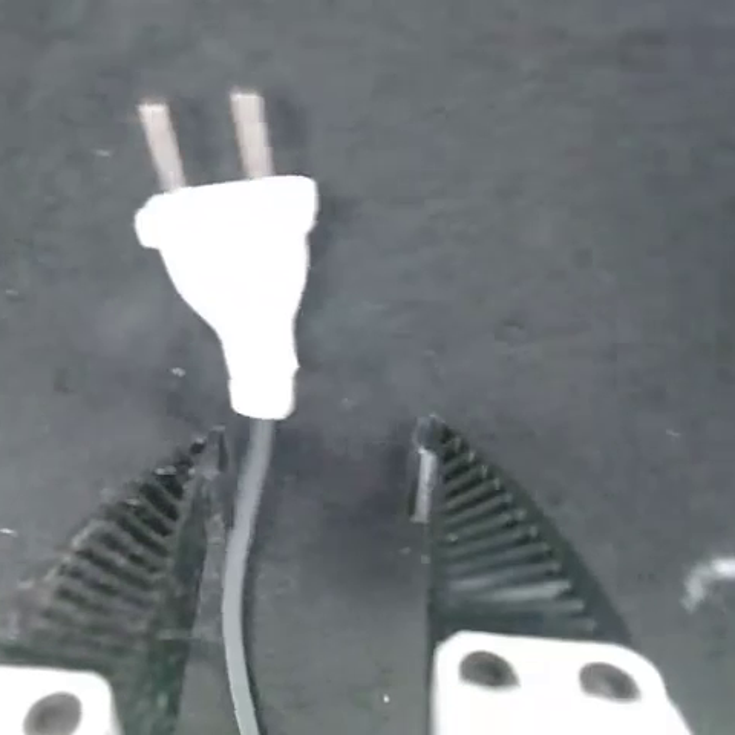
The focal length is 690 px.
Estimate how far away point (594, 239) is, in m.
0.11
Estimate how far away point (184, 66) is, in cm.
10.0
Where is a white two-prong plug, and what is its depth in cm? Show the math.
Pixel: (231, 238)
Opposite edges: (160, 251), (308, 257)
Size in pixels = sqrt((308 - 160)^2 + (257 - 251)^2) = 148 px
Real size: about 2.3 cm
Depth = focal length * real size / size in pixels = 690 * 2.3 / 148 = 10.7 cm
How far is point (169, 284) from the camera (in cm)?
11.6
